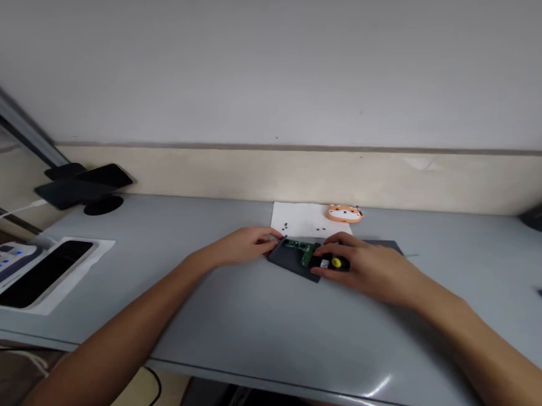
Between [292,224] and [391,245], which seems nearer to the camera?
[391,245]

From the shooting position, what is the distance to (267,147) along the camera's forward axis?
14.73 inches

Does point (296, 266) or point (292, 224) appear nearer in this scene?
point (296, 266)

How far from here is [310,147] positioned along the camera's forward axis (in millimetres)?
369

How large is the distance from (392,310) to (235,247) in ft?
0.804

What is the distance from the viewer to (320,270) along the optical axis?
30.6 centimetres

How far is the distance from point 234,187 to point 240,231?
0.188 m

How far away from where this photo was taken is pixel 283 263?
35.4 cm

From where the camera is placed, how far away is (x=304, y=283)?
326mm

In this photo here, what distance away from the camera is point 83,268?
332mm

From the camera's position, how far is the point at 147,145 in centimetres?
38.3

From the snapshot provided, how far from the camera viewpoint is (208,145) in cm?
37.5

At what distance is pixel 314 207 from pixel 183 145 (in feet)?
1.096

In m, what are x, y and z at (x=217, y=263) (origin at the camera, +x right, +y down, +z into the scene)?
(-0.077, 0.115, 0.276)

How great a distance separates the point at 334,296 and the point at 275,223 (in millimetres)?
194

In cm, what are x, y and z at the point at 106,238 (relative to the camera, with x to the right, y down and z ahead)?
(-35.6, 10.0, 39.1)

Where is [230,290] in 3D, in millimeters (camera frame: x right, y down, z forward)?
(-71, 199, 333)

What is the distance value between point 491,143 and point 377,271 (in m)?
1.437

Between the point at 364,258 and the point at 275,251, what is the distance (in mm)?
155

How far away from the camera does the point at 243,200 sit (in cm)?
49.6
